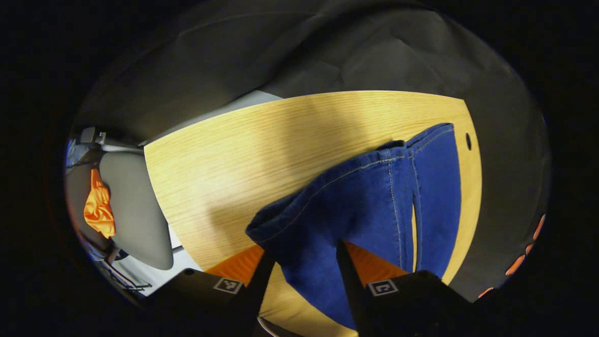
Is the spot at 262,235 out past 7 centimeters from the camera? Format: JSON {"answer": true}
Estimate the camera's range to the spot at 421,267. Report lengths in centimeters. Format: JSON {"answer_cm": 20.4}
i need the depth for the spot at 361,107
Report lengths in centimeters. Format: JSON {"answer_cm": 16.5}
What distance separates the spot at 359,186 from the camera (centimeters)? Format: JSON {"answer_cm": 16.1}
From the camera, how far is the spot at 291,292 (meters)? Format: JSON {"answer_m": 0.152}
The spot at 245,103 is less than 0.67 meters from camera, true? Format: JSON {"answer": false}
